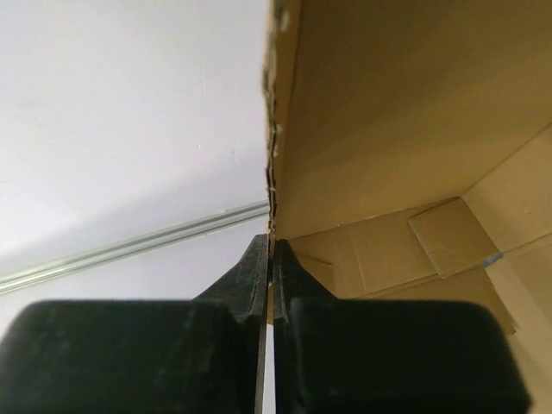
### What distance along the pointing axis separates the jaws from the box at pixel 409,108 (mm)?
58 mm ahead.

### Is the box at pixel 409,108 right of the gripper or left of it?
My answer: right.

